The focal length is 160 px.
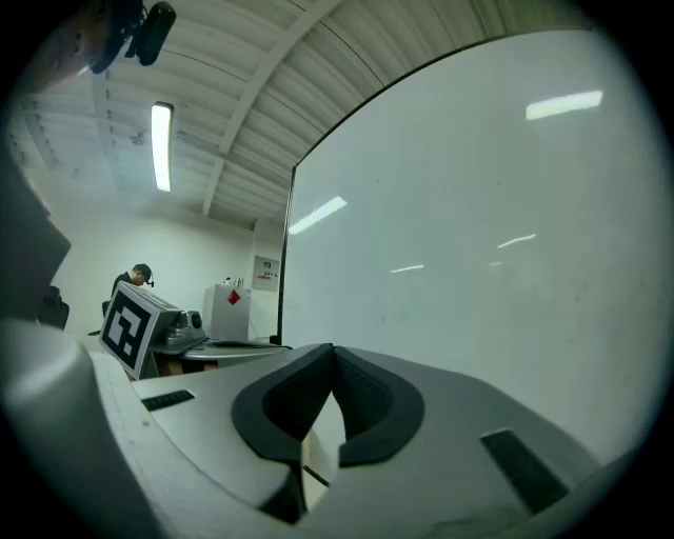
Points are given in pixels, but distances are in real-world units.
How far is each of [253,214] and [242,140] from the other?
1400mm

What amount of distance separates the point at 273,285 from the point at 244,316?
0.801 meters

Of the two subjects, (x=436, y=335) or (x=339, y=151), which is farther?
(x=339, y=151)

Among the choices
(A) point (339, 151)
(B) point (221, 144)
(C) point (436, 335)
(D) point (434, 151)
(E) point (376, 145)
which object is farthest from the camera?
(B) point (221, 144)

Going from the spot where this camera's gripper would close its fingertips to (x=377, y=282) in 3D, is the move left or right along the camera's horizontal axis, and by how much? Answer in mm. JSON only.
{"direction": "right", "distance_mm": 66}

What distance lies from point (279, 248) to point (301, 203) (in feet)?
8.456

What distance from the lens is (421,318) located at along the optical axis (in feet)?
0.529

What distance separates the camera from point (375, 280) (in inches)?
8.36

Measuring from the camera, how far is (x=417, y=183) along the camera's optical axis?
0.188 meters

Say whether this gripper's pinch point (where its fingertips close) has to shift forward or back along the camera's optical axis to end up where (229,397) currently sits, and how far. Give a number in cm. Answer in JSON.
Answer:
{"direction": "back", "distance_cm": 5.8}

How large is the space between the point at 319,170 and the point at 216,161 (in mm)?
1737

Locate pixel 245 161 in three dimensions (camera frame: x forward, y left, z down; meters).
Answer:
(1.519, 1.020, -1.235)

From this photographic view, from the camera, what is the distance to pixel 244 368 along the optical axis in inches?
2.60

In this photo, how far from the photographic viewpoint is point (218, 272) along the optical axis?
2.137 meters

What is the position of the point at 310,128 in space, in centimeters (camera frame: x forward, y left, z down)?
(124.2, 22.6, -133.5)

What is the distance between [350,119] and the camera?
0.335 metres

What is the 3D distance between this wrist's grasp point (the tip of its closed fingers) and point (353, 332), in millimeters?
126

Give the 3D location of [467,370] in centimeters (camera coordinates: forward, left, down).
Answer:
(11.5, -13.3, 10.2)

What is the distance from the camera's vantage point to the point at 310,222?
0.354 metres

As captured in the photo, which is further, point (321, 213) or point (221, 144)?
point (221, 144)

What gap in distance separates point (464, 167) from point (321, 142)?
16.48 inches

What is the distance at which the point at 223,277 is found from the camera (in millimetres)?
2177

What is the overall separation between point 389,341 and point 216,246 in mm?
2803

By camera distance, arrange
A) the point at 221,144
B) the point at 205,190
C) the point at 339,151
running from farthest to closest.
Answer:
the point at 205,190 > the point at 221,144 > the point at 339,151

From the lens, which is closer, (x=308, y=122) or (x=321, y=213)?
(x=321, y=213)

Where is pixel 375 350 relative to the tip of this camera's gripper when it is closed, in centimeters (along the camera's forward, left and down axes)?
(8.5, -6.1, 5.4)

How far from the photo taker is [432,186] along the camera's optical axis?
17.3cm
